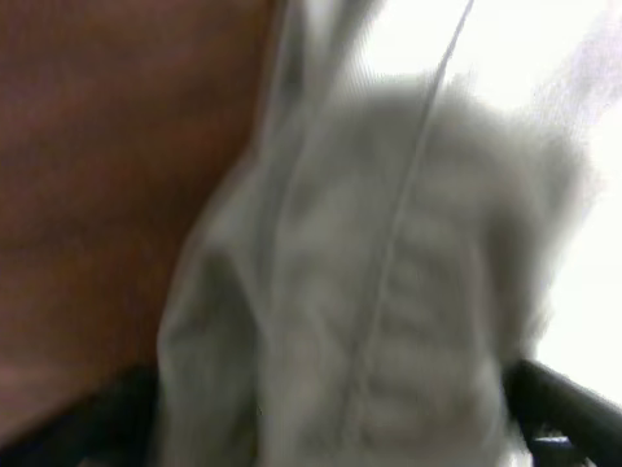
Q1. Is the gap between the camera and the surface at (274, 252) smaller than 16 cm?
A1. yes

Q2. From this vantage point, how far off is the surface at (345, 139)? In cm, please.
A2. 8.5 cm

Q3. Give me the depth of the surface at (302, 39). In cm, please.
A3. 8.4 cm

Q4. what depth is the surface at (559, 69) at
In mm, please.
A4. 93 mm

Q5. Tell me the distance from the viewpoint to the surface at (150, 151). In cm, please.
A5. 8.8 cm

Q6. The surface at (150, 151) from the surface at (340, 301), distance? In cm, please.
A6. 4.9 cm

